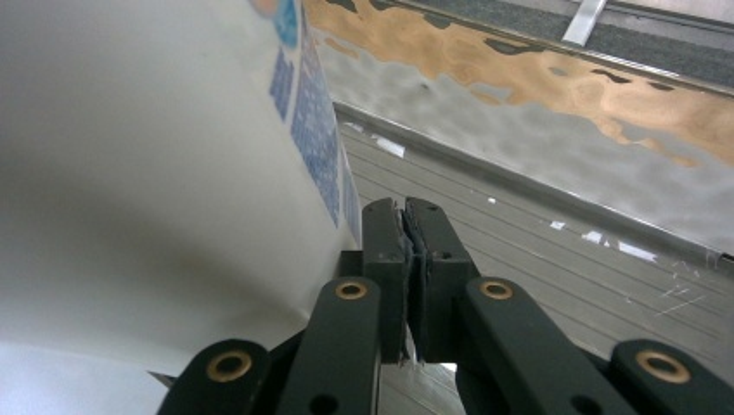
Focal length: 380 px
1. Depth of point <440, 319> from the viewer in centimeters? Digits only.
7.8
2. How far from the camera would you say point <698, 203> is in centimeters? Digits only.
15.3
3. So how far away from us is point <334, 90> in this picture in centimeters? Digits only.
22.4
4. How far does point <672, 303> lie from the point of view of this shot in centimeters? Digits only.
15.8
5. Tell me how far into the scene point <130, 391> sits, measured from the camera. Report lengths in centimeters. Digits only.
15.6
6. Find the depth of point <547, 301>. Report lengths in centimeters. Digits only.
16.2
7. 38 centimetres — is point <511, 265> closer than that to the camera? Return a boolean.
True
